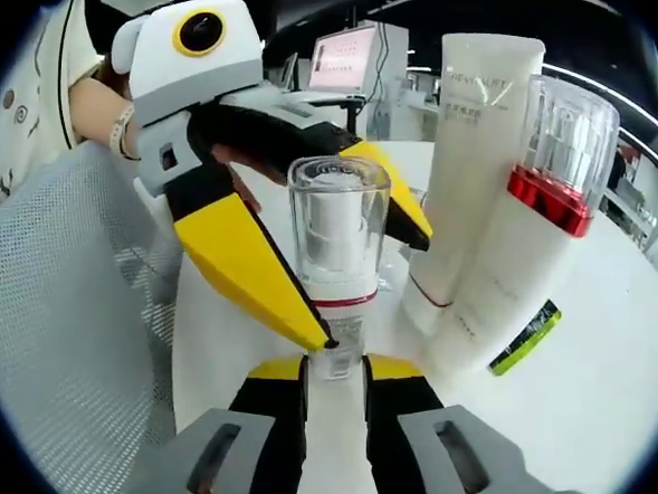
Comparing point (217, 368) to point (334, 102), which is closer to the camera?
point (217, 368)

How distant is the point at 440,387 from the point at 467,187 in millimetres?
121

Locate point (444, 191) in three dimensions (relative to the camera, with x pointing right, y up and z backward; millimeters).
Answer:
(59, 29, -110)

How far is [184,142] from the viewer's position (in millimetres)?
79

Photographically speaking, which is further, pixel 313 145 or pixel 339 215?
pixel 313 145

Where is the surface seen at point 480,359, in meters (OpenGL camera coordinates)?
(0.081, -0.060, -0.097)

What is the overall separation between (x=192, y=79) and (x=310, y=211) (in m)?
0.100

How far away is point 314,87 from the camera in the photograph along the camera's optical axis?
744mm

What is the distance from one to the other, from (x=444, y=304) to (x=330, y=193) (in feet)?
0.364

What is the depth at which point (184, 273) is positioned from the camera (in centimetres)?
20.5

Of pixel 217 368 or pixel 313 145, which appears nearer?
pixel 313 145

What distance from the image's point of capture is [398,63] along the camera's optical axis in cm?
314.3

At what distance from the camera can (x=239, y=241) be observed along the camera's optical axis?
0.184 feet

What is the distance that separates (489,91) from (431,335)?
0.152 meters

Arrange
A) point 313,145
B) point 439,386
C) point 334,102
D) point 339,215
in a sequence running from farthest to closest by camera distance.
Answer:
point 334,102 > point 439,386 > point 313,145 > point 339,215

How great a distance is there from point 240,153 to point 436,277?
0.430ft

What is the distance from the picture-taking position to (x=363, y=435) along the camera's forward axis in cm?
10.0

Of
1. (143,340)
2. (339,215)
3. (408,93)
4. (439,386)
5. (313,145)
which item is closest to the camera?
(339,215)

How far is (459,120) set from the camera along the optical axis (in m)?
0.088

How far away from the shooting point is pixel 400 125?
326.6 centimetres

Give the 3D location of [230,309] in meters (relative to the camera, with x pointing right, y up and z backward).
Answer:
(-0.079, -0.049, -0.174)

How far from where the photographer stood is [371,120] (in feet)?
11.507

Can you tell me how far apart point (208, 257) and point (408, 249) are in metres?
0.209
